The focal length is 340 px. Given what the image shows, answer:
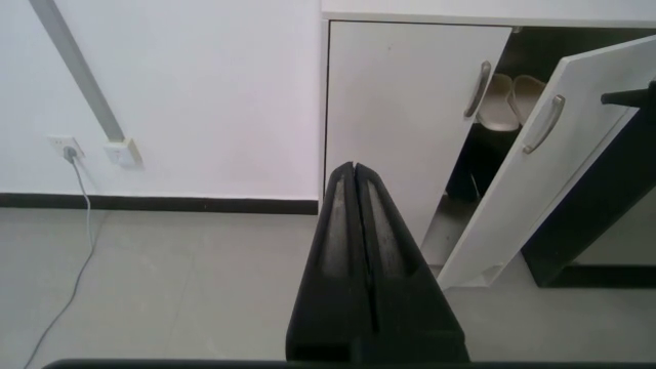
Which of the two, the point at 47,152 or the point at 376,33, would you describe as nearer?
the point at 376,33

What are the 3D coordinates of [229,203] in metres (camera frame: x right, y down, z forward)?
(-0.355, 0.056, 1.225)

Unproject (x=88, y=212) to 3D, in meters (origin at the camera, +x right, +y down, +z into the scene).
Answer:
(-0.897, 0.093, 1.252)

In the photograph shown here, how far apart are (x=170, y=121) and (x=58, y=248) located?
2.170ft

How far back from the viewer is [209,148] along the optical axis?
3.441ft

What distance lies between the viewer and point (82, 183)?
1176mm

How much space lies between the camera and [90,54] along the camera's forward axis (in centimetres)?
83.1

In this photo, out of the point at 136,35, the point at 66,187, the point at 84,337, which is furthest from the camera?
the point at 66,187

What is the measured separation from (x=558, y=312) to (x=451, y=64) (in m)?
0.982

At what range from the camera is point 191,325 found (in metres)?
1.000

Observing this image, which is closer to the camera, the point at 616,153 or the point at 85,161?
the point at 616,153

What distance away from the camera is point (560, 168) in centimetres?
65.1

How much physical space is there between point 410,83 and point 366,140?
0.132 m

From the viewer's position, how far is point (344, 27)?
46.4 cm

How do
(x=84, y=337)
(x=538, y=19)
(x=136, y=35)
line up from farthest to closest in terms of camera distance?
(x=84, y=337), (x=136, y=35), (x=538, y=19)

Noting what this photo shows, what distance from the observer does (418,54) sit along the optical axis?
19.73 inches

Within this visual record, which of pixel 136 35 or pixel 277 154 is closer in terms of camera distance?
pixel 136 35

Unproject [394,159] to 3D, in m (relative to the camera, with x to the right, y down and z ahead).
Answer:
(0.134, -0.057, 0.663)

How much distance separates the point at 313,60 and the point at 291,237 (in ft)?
2.092

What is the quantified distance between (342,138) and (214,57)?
446 mm

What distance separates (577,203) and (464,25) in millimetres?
732

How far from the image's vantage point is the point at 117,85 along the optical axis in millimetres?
891

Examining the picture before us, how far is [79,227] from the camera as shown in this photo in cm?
121.7
